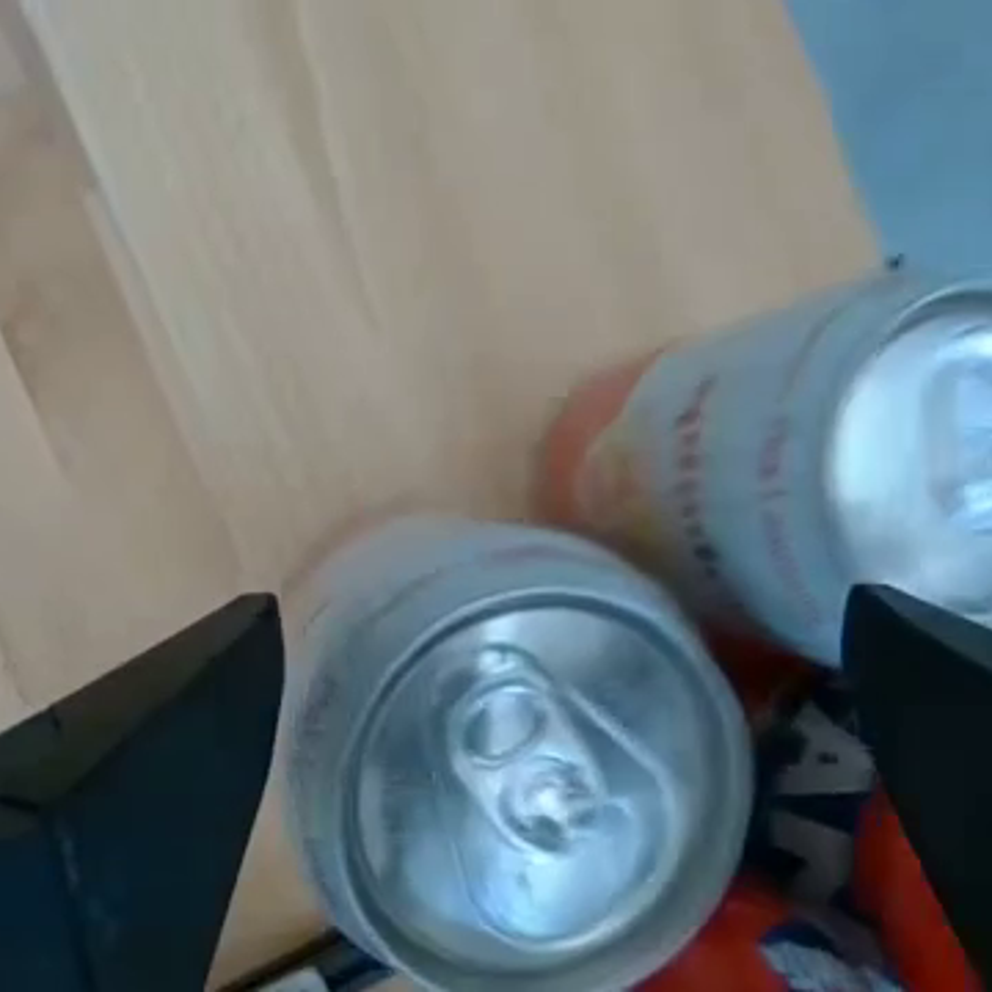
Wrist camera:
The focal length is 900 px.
Answer right or left: which side of the gripper is the can seen at 880,439 on in the image?
right
Would going 5 centimetres forward leave the gripper's fingertips short of the can seen at 880,439?
no
